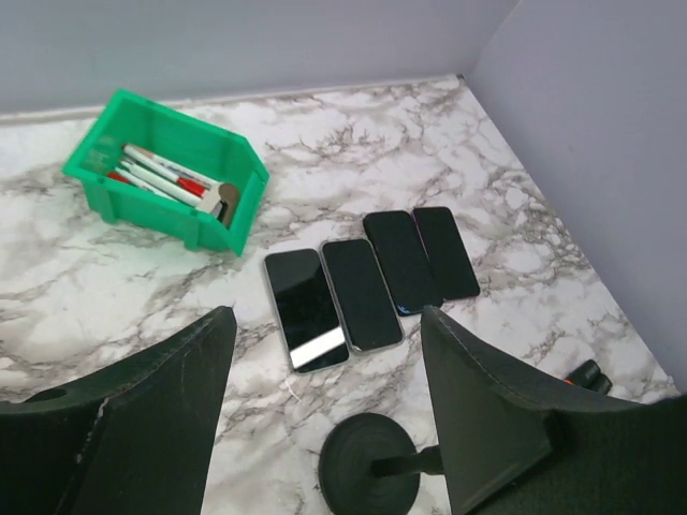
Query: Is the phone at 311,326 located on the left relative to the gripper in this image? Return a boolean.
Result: true
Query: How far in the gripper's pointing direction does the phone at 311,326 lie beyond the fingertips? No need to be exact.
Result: 173 millimetres
